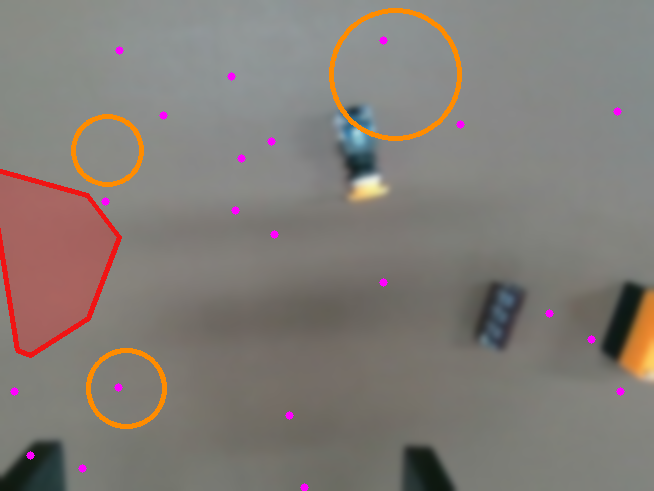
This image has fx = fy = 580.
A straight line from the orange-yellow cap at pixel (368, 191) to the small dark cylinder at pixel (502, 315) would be eighteen centimetres long.
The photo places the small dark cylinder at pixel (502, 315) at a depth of fifty-six centimetres.
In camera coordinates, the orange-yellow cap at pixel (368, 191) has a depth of fifty-one centimetres.
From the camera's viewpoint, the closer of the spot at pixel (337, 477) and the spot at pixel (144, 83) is the spot at pixel (144, 83).
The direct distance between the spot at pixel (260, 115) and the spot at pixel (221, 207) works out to nine centimetres.
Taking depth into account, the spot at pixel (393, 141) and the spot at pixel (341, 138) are six centimetres apart.
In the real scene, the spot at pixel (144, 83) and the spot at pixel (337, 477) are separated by forty-four centimetres, point to point.
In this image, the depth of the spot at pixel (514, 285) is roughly fifty-seven centimetres.
